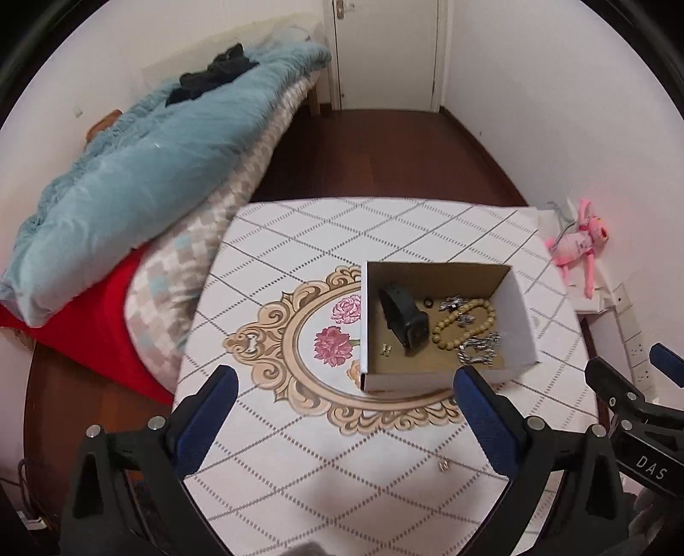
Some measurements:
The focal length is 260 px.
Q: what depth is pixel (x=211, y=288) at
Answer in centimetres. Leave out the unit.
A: 34.5
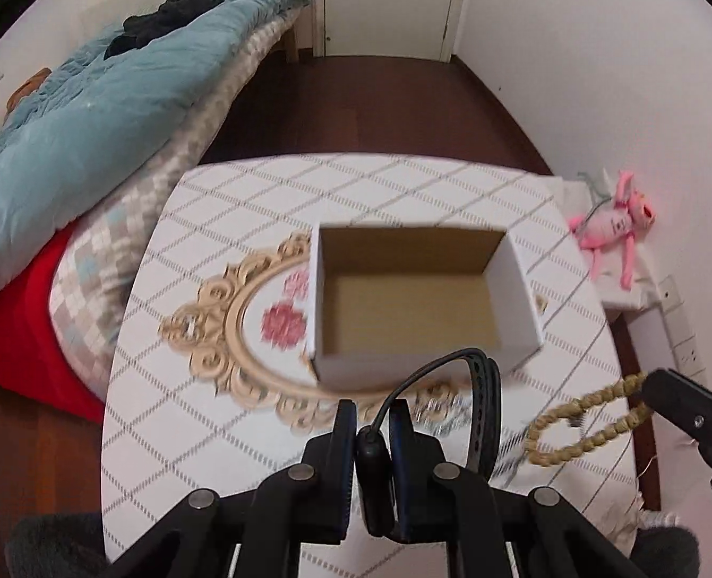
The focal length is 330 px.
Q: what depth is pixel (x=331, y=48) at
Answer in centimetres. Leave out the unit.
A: 174.8
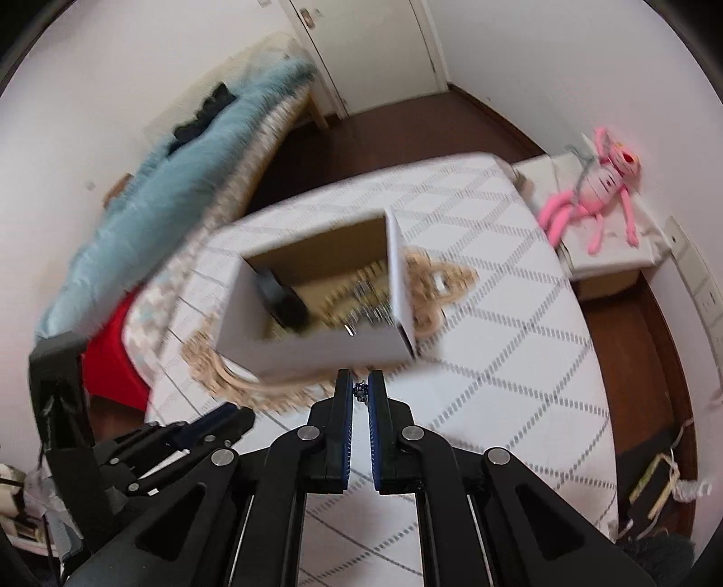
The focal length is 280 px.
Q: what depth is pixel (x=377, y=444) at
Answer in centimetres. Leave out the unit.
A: 7.3
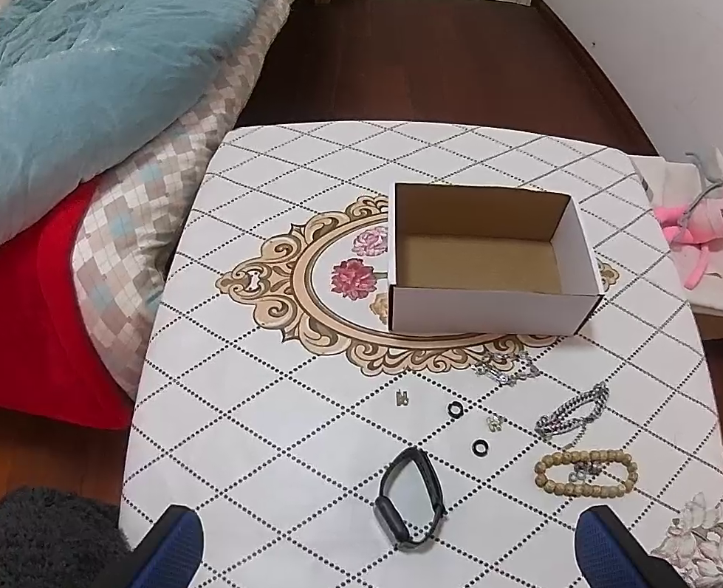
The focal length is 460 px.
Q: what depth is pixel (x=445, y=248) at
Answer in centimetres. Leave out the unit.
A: 44.9
